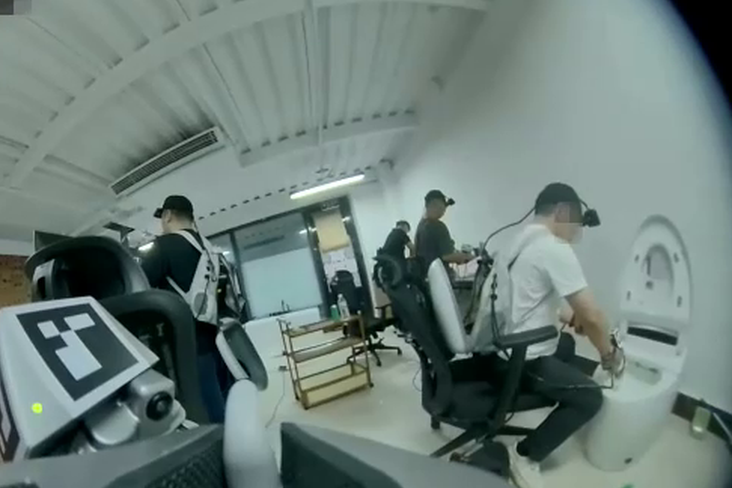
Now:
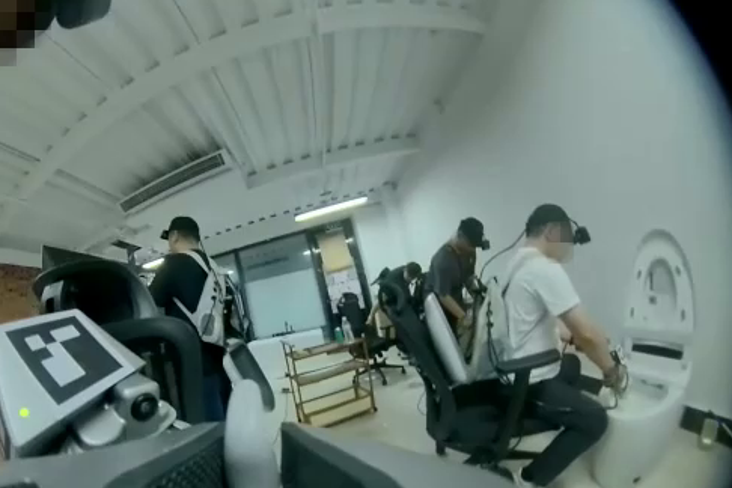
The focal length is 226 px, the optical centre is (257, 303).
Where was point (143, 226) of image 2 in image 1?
[136, 208]
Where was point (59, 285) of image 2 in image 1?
[50, 264]
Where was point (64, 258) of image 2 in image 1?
[55, 239]
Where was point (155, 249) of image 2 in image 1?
[149, 231]
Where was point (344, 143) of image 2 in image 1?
[340, 120]
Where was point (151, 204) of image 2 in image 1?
[143, 185]
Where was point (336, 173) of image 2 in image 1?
[332, 151]
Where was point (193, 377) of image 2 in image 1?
[187, 356]
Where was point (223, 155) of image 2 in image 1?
[216, 133]
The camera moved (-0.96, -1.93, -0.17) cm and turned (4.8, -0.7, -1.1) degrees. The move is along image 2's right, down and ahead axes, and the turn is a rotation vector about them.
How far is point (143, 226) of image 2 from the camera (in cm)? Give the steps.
Match in image 1: (136, 208)
Lens distortion: too large to triangulate
Depth by eye ~ 305.3 cm
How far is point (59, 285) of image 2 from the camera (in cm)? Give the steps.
Match in image 1: (50, 264)
Lens distortion: too large to triangulate
Depth by eye ~ 37.4 cm
